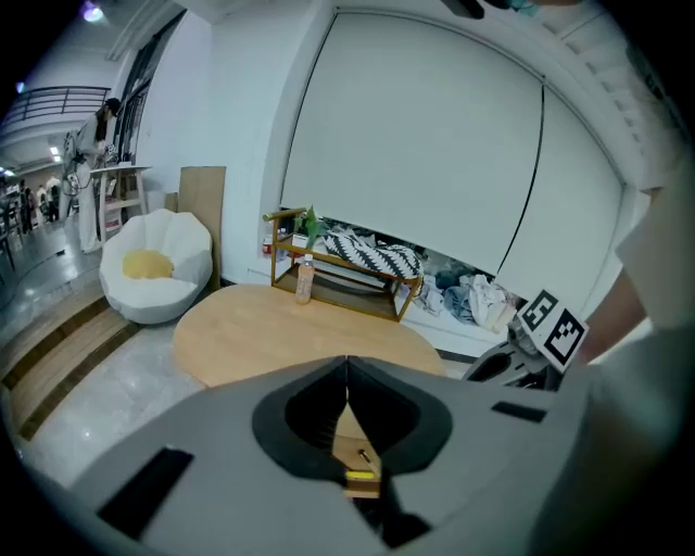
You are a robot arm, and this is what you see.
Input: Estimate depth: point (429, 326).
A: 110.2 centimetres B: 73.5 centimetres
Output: A
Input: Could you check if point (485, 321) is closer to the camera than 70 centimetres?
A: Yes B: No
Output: B
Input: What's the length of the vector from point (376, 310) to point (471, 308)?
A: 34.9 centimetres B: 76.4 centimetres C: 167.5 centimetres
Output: B
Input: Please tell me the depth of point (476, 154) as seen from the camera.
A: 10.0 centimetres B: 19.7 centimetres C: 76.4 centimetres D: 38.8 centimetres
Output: C
